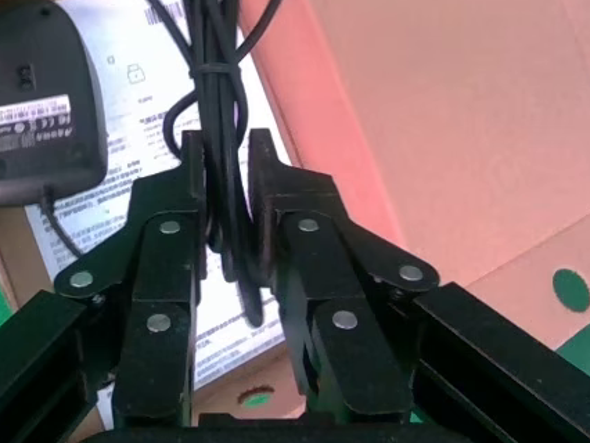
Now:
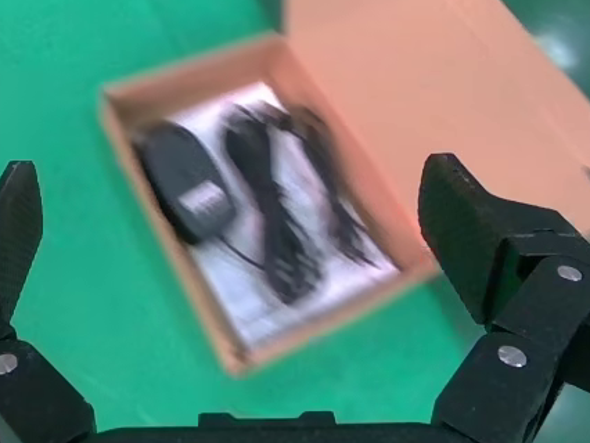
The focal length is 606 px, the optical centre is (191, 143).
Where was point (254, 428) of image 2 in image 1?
on the gripper
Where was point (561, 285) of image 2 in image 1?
on the gripper
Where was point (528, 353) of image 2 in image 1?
on the gripper
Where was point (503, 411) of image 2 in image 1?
on the gripper
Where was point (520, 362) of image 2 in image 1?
on the gripper
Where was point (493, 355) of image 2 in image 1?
on the gripper
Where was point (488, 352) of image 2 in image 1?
on the gripper
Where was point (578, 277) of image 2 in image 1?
on the gripper
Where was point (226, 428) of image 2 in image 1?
on the gripper
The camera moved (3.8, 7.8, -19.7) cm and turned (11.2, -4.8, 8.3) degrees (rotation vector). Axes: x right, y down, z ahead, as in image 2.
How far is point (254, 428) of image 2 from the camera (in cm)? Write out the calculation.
Match in image 1: it moves with the camera, so can't triangulate
Depth by eye ≈ 6.9 cm
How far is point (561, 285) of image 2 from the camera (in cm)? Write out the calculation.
Match in image 1: it moves with the camera, so can't triangulate
Depth by eye ≈ 9.5 cm
